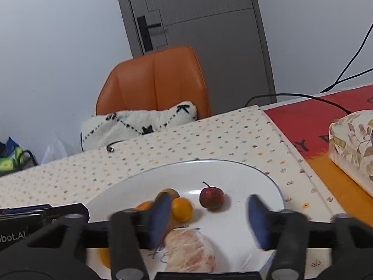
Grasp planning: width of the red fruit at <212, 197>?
Just about 26 millimeters.
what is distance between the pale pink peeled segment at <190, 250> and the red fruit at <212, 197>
Approximately 67 millimeters.
